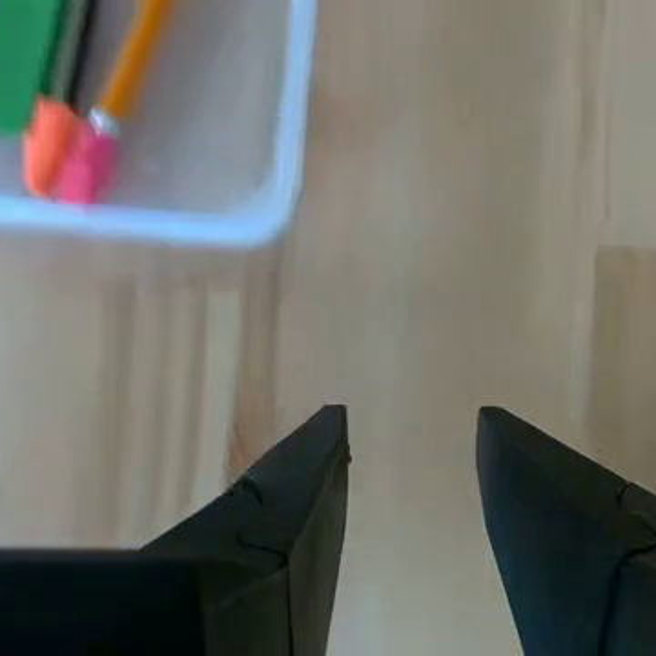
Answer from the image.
Prompt: Which way must you shift to be aligned with the green eraser at pixel [22, 30]: left or right?
Response: left

Prompt: what depth is the green eraser at pixel [22, 30] at
Response: 0.161 m

